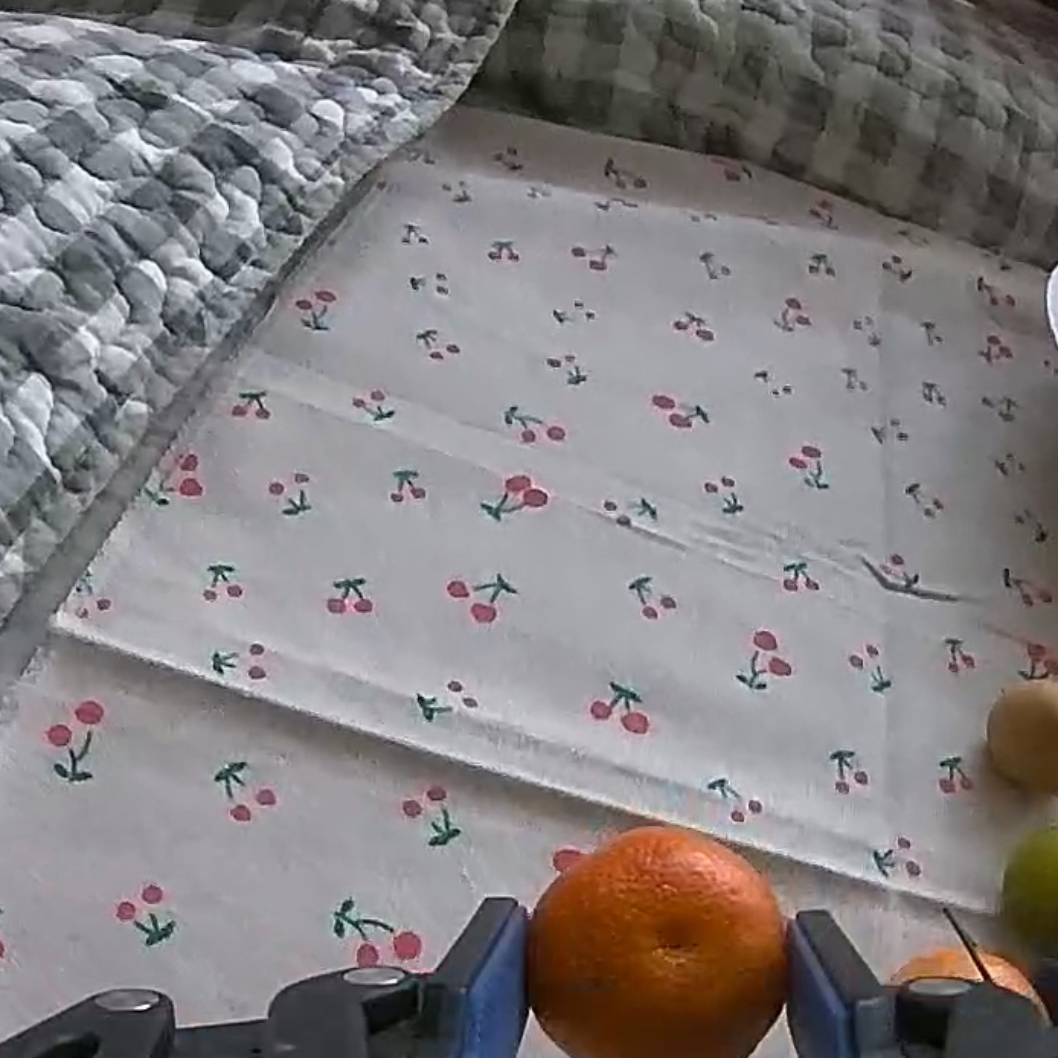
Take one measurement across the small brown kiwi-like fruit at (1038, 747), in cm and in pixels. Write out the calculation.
Real size ~ 2.8 cm
Edge pixels: (1038, 680), (1038, 791)
Apparent size = 791 - 680 = 111 px
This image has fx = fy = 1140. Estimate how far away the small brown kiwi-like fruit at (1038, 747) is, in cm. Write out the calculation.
Depth = focal length * real size / apparent size = 1140 * 2.8 / 111 = 28.8 cm
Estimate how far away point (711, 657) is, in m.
0.280
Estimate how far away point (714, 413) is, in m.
0.338
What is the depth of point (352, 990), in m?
0.104
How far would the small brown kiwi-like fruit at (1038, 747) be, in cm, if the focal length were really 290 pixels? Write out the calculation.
Depth = focal length * real size / apparent size = 290 * 2.8 / 111 = 7.3 cm
